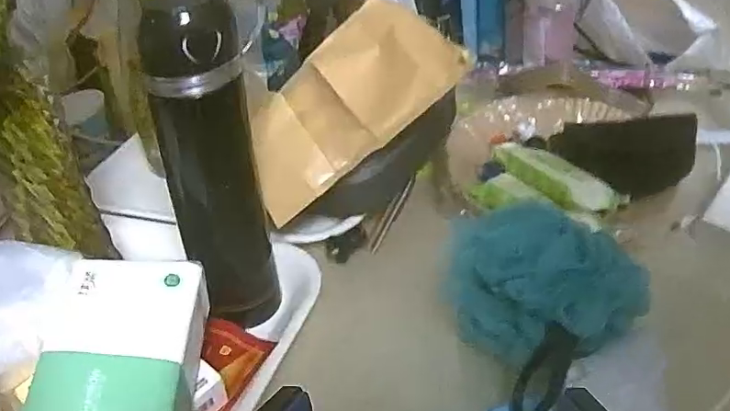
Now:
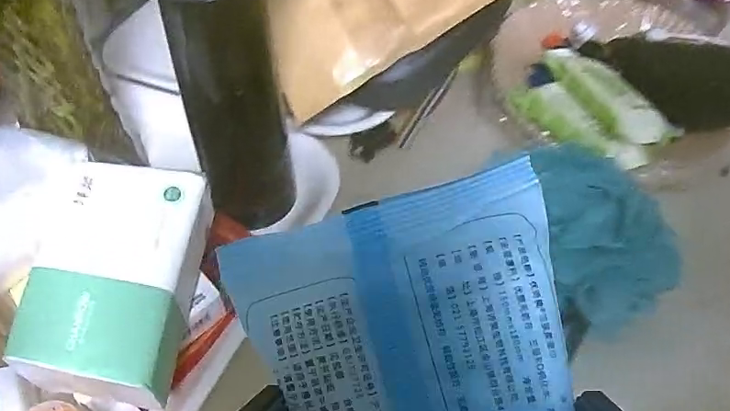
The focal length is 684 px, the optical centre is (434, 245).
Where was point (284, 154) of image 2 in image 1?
[268, 257]
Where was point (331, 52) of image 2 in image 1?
[303, 159]
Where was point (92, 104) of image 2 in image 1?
[83, 219]
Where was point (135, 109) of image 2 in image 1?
[119, 238]
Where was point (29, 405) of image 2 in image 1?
out of view
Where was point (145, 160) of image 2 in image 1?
hidden
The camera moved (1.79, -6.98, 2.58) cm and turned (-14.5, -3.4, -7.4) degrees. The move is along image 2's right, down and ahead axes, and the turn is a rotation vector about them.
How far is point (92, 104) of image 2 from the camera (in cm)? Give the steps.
Match in image 1: (83, 219)
Lens distortion: too large to triangulate
Depth ≈ 43.9 cm
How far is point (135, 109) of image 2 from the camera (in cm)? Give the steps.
Match in image 1: (119, 238)
Lens distortion: too large to triangulate
Depth ≈ 54.1 cm
